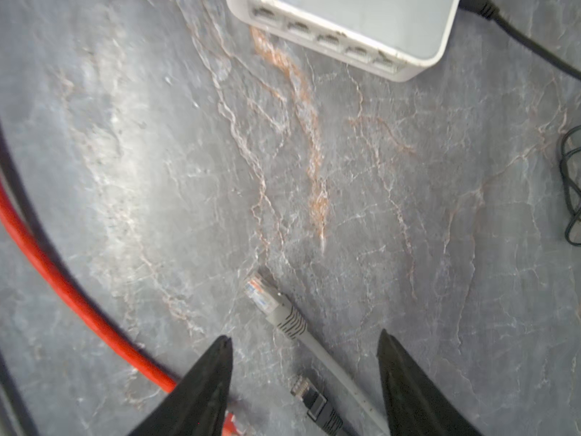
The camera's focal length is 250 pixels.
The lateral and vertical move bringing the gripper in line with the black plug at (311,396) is 0.005 meters right and 0.071 meters down.
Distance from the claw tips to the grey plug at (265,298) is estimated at 0.040 meters.
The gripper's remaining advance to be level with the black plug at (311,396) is 0.022 meters.
